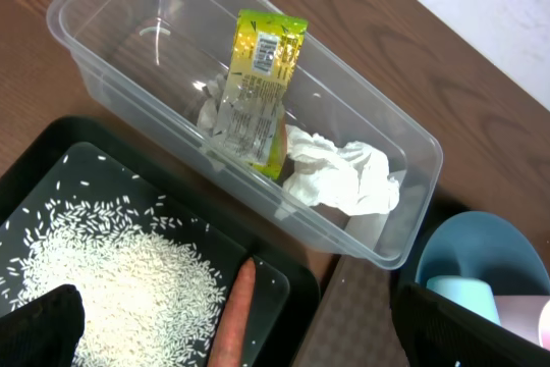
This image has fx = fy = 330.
Left of the end effector or right of it, where's the white tissue at (x=340, y=179)?

right

how far do the fingers have to go forward to get to the white tissue at (x=340, y=179)
I need it in centimetres.

20.6 cm

